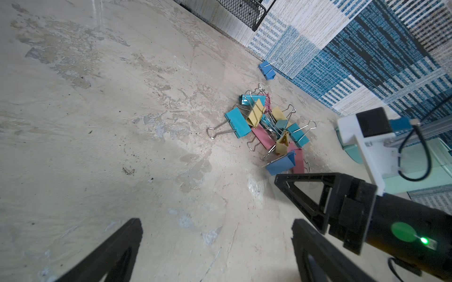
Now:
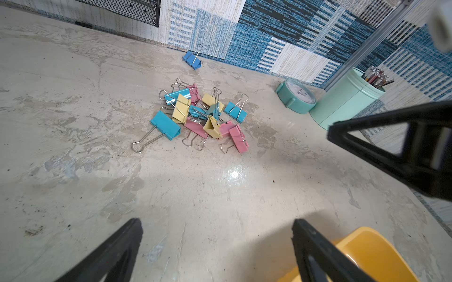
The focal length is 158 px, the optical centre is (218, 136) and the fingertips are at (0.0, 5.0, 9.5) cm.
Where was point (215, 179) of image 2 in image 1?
[269, 192]
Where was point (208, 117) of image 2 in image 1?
[282, 131]
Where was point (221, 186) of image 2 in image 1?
[273, 201]
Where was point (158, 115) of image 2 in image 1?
[234, 111]
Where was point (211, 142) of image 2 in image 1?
[271, 155]
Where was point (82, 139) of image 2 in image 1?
[172, 107]
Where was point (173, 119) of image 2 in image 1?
[247, 120]
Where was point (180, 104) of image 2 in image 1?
[257, 109]
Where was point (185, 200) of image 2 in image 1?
[242, 200]
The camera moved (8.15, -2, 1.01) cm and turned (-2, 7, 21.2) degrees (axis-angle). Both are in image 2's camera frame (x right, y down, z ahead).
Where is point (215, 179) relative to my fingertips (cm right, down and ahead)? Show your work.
Same point in image 1: (269, 192)
Lens distortion: small
Without the rotation = (269, 192) rotated by (2, -7, -21.2) degrees = (263, 166)
Disparity in x = 263 - 215 = 48 px
Pixels from centre = 263 - 218 = 45 px
Depth = (focal length × move right - pixels from centre × move ahead) / disparity = (158 × 8.15 - 45 × 1.01) / 48 = (1287.7 - 45.45) / 48 = 1242.25 / 48 = 25.9 cm
Right of the camera ≈ -0.5 cm
Down from the camera ≈ 6.5 cm
From the fingertips = (right, down, depth) - fingertips = (-0.5, 6.5, 25.9) - (0.0, 5.0, 9.5) = (-0.5, 1.5, 16.4) cm
Between the fingers? no
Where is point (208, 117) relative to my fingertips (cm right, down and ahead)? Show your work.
Same point in image 1: (282, 131)
Lens distortion: small
Without the rotation = (282, 131) rotated by (2, -7, -21.2) degrees = (254, 107)
Disparity in x = 254 - 208 = 46 px
Pixels from centre = 254 - 218 = 36 px
Depth = (focal length × move right - pixels from centre × move ahead) / disparity = (158 × 8.15 - 36 × 1.01) / 46 = (1287.7 - 36.36) / 46 = 1251.34 / 46 = 27.2 cm
Right of the camera ≈ -1.7 cm
Down from the camera ≈ -3.1 cm
From the fingertips = (right, down, depth) - fingertips = (-1.7, -3.1, 27.2) - (0.0, 5.0, 9.5) = (-1.7, -8.1, 17.7) cm
Between the fingers? no
